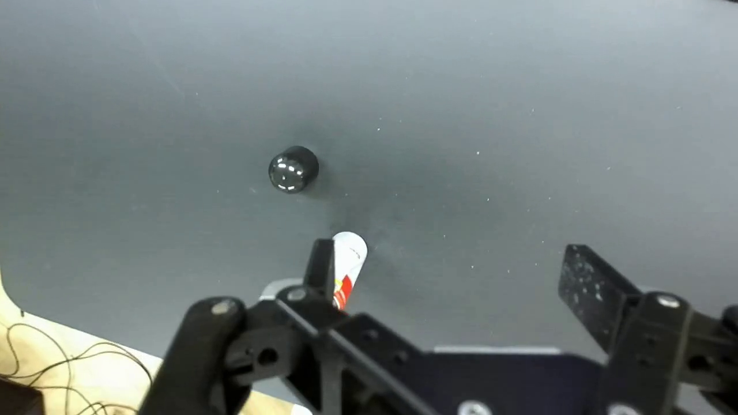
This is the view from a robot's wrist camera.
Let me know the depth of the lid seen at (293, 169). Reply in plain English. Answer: The camera is 19.8 inches from the lid seen at (293, 169).
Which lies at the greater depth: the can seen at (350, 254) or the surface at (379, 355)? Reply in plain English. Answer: The can seen at (350, 254), I'd say.
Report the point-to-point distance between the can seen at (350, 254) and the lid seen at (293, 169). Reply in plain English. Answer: It's about 4.9 inches.
